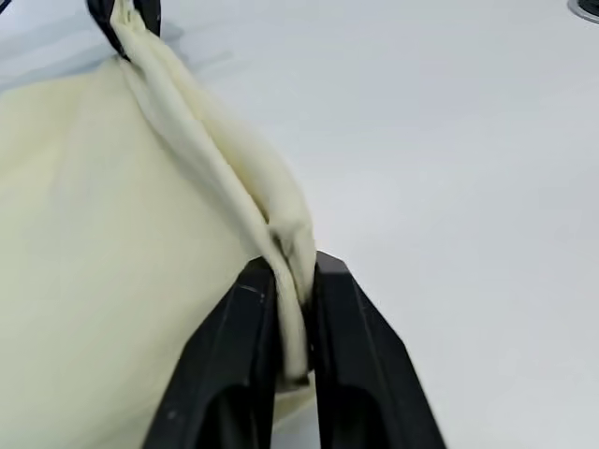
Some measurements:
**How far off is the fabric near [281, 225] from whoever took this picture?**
~8.5 cm

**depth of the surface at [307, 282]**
~7.7 cm

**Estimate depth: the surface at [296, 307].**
~7.4 cm

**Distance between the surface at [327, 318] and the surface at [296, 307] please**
~1.3 cm

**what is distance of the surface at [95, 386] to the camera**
~10.4 cm

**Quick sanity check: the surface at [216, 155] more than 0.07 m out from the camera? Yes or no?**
yes

